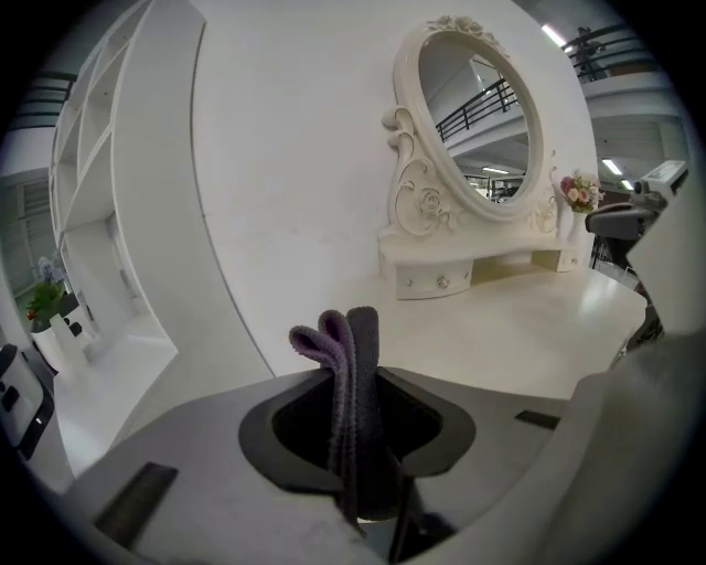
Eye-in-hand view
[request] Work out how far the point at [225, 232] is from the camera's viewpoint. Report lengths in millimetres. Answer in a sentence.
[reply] Measured from the camera, the point at [225, 232] is 400 millimetres away.
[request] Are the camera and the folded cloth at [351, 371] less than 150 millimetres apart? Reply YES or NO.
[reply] YES
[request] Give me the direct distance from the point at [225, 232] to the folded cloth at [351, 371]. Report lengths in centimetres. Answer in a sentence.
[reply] In the real scene, the point at [225, 232] and the folded cloth at [351, 371] are separated by 51.7 centimetres, point to point.
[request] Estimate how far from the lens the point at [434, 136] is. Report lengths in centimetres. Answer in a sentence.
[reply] The point at [434, 136] lies at roughly 28.2 centimetres from the camera.
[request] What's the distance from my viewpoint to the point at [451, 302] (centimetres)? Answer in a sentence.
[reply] The camera is separated from the point at [451, 302] by 30.2 centimetres.
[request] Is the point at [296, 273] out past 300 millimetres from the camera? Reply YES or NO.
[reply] YES
